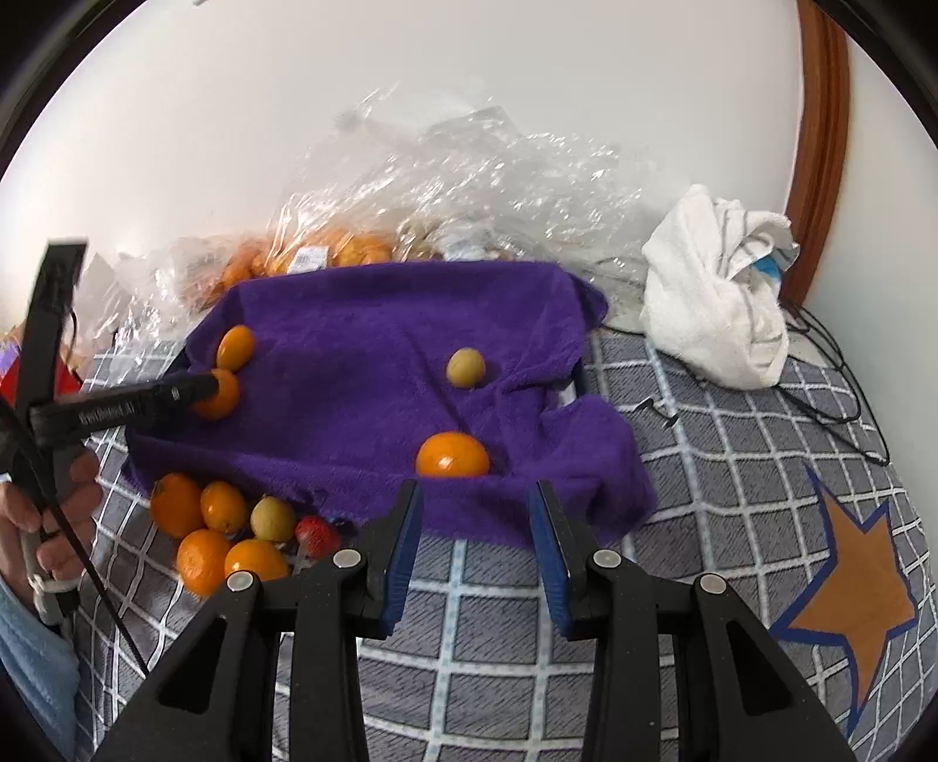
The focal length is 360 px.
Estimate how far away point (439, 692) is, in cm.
11.8
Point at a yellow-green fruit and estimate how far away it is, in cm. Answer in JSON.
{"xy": [271, 517], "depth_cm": 15.8}
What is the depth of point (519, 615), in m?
0.142
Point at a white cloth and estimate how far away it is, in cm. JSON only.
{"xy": [711, 310], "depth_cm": 20.2}
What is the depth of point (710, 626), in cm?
5.0
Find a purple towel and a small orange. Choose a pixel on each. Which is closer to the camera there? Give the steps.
Purple towel: pixel (346, 390), depth ≈ 24.0 cm
Small orange: pixel (451, 453), depth ≈ 17.2 cm
Compare the depths: 17.2 < 24.0
Closer to the camera: small orange
